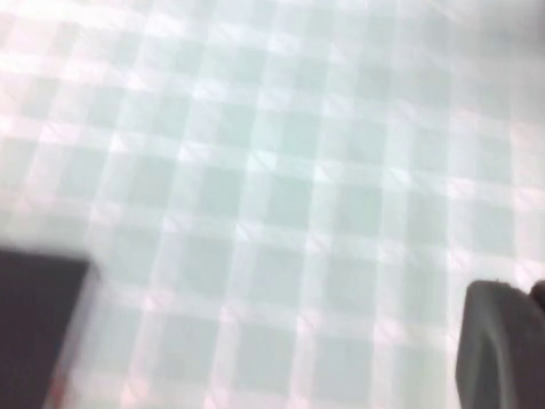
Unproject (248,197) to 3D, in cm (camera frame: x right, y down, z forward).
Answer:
(-1.3, -0.4, 36.9)

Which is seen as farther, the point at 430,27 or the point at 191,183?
the point at 430,27

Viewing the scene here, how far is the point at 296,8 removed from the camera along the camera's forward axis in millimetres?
429

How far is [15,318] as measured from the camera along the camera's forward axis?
310 millimetres

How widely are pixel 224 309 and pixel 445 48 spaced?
0.213 m

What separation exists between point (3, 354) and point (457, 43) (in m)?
0.310

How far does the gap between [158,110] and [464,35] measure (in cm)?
19.5

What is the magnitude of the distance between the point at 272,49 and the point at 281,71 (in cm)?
1.6

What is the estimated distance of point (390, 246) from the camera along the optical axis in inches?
14.36

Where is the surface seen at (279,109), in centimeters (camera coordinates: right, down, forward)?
(0.4, -5.5, 39.6)

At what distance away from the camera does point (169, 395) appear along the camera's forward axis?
0.321 metres

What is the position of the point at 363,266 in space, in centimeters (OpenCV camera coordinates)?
(4.7, 3.2, 35.8)

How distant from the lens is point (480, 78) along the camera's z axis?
16.43 inches

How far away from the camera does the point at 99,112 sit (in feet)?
1.257

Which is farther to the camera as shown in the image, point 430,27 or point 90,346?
point 430,27

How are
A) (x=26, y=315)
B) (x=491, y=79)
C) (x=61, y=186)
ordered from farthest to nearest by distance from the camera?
(x=491, y=79) > (x=61, y=186) > (x=26, y=315)

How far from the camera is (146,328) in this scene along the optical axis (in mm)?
333

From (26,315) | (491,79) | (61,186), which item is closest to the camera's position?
(26,315)

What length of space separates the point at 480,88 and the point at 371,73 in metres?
0.065

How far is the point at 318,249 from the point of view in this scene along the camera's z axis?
0.360 meters

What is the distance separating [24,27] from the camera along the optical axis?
15.94 inches

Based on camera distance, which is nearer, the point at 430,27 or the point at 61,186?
the point at 61,186
